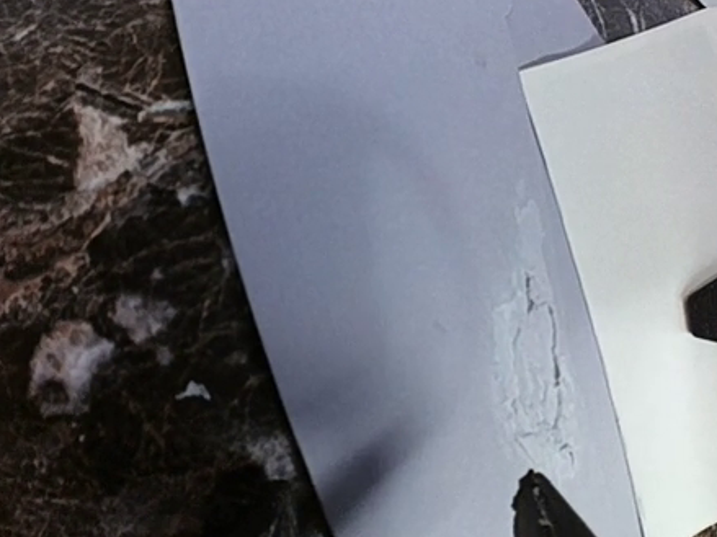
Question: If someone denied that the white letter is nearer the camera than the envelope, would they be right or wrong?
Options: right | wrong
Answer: right

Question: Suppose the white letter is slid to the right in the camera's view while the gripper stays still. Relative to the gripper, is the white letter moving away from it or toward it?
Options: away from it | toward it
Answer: away from it

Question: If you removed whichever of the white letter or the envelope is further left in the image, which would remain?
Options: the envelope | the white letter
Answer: the white letter

